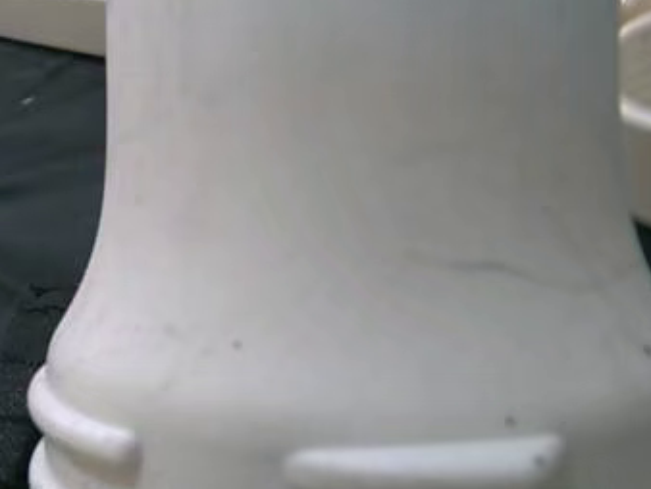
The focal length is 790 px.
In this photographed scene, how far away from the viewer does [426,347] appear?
0.058m

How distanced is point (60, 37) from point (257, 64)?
36.4cm

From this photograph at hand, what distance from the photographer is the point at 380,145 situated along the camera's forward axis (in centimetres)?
5.8

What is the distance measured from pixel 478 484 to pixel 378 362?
0.011 meters

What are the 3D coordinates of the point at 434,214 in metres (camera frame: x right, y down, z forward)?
(0.008, -0.002, 0.059)

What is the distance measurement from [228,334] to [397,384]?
0.50 inches

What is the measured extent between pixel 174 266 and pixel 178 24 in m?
0.019

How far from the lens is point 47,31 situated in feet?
1.276

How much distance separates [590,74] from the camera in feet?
0.207

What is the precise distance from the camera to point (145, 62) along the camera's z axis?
0.200 ft

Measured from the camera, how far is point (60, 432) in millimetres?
59

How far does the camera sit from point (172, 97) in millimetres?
59

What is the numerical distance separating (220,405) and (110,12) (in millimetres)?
34

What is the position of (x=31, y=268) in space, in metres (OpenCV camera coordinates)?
(-0.103, 0.009, 0.268)

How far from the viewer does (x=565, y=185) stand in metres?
0.063

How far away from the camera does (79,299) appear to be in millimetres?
66

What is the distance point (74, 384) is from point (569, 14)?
4.8cm

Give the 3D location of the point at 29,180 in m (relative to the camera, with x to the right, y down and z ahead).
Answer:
(-0.121, -0.026, 0.310)
